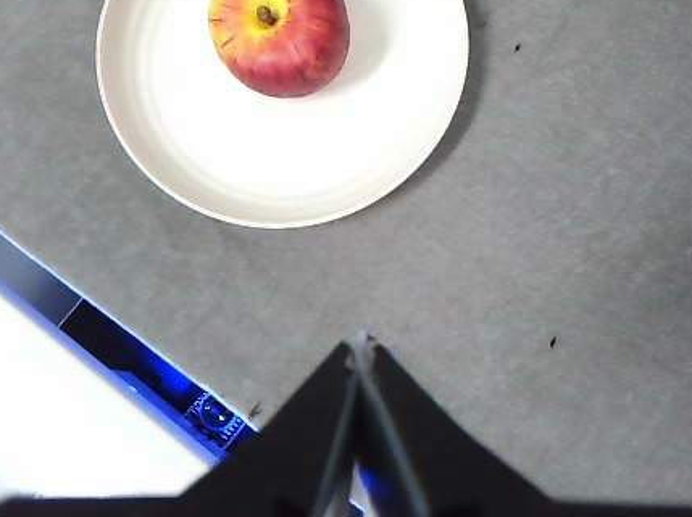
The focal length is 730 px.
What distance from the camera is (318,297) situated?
0.396 m

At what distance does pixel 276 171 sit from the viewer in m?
0.396

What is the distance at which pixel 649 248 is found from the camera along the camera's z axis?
0.386 meters

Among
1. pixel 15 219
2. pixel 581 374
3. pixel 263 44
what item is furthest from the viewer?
pixel 15 219

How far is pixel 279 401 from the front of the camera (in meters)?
0.391

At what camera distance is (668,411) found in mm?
378

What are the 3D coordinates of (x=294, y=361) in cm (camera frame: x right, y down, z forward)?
(-2.7, 5.5, 39.3)

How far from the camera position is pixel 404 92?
15.49 inches

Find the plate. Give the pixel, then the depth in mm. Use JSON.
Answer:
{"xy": [323, 157], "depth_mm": 395}

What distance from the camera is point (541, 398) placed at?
1.257 ft

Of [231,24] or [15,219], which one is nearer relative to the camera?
[231,24]

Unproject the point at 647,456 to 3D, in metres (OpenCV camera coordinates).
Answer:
(0.155, 0.102, 0.377)

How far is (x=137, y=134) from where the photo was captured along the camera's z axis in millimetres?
394

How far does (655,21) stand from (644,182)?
9.3cm

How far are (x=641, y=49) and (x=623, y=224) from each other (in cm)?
10.0

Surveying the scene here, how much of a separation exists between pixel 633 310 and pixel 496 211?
88mm

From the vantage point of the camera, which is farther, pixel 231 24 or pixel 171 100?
pixel 171 100

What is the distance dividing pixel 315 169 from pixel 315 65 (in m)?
0.060
